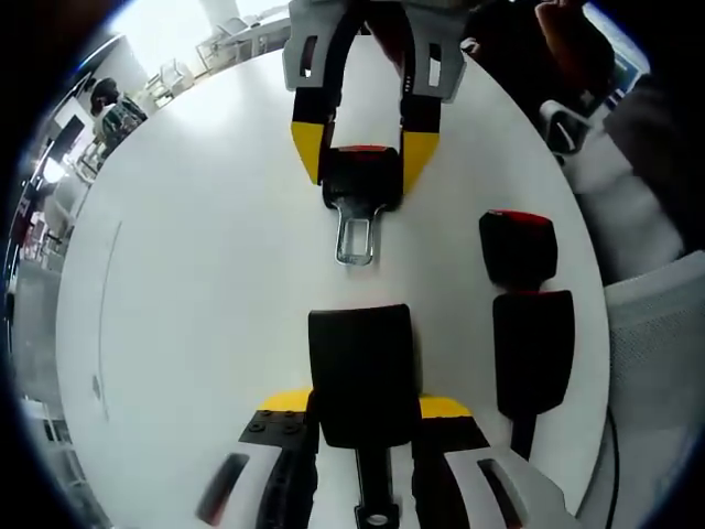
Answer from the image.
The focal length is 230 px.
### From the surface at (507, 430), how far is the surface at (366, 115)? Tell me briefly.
That's roughly 28.6 cm.

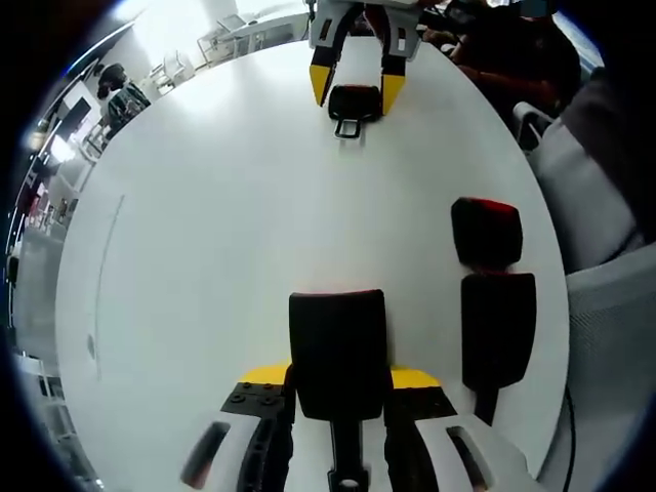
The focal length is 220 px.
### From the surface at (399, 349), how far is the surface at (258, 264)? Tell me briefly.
That's roughly 11.6 cm.

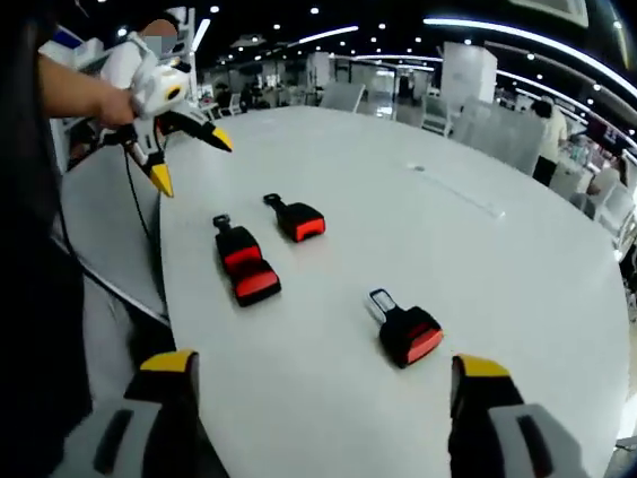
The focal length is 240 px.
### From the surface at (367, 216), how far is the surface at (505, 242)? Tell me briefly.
That's roughly 26.6 cm.

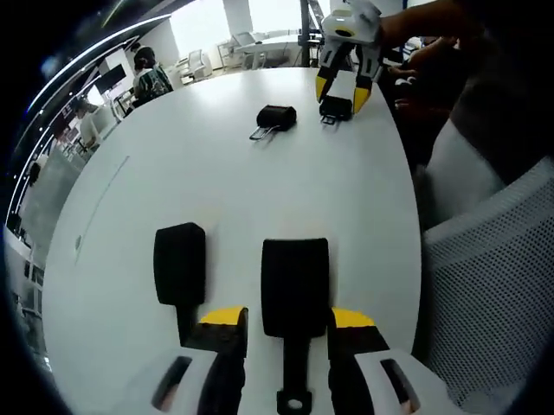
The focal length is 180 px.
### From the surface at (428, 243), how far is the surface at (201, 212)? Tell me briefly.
That's roughly 25.2 cm.

